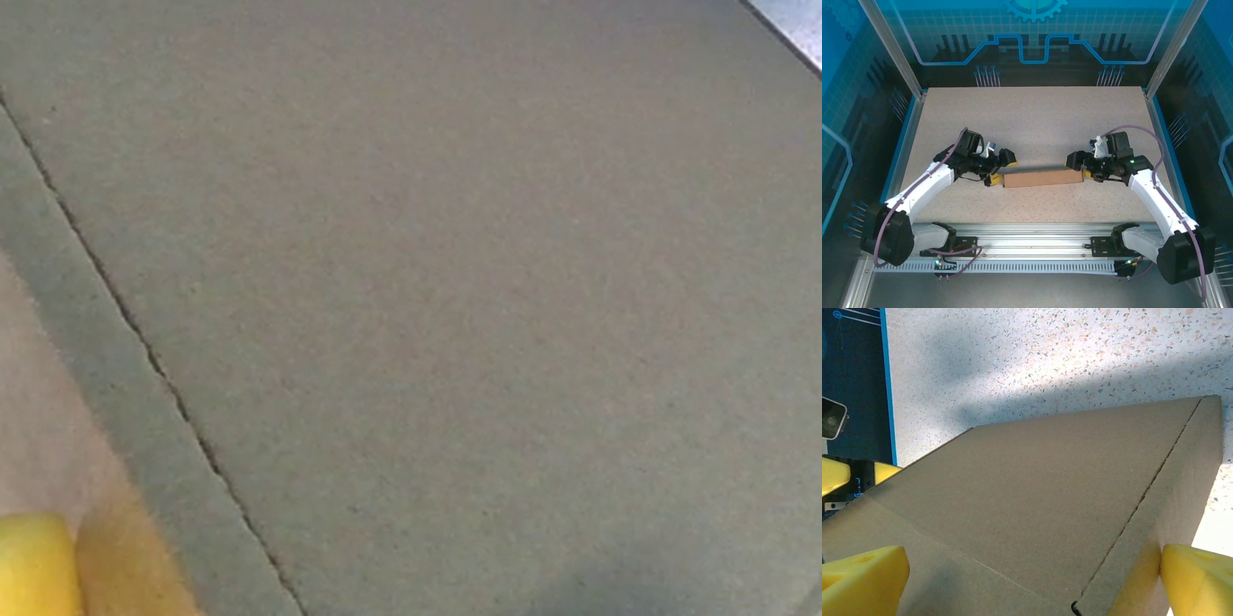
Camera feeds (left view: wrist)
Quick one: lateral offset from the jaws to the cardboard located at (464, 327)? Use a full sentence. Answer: I need to move sideways to line up with the cardboard located at (464, 327), and the move is 0.3 inches to the left.
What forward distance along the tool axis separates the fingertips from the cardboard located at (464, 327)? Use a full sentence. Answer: Only counting the approach direction, the cardboard located at (464, 327) is forward of the fingertip plane by 1.4 inches.
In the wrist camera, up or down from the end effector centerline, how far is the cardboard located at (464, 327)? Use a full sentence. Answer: For the arm to point straight at the cardboard located at (464, 327), its up/down shift in the gripper's own frame is 0.2 inches up.
